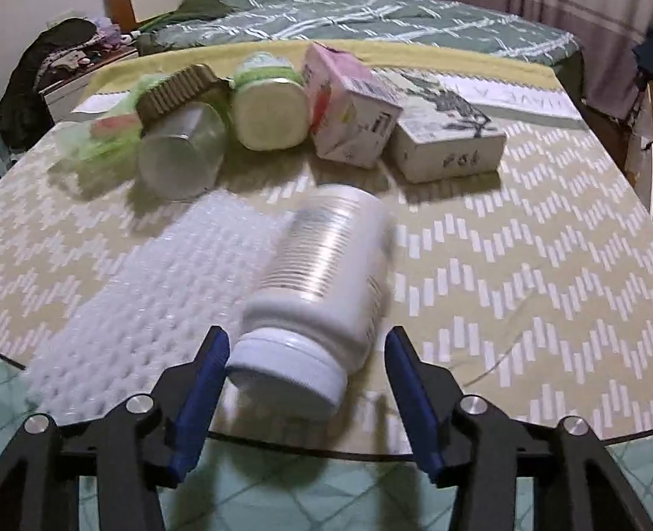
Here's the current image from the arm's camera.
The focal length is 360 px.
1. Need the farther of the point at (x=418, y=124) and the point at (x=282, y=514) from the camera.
I'd go with the point at (x=418, y=124).
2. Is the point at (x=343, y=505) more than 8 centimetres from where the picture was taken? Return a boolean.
true
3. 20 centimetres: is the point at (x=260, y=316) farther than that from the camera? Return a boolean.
false
